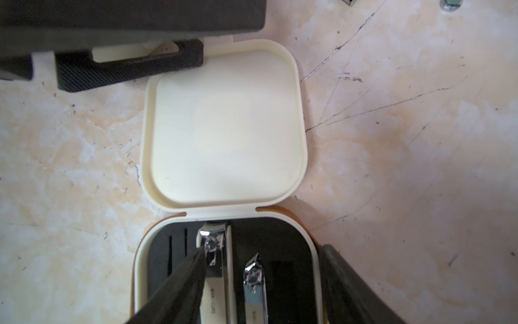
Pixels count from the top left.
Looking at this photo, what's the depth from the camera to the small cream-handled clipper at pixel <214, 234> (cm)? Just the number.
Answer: 11.3
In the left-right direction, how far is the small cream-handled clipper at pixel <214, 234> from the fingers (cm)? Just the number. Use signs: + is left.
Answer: 2.8
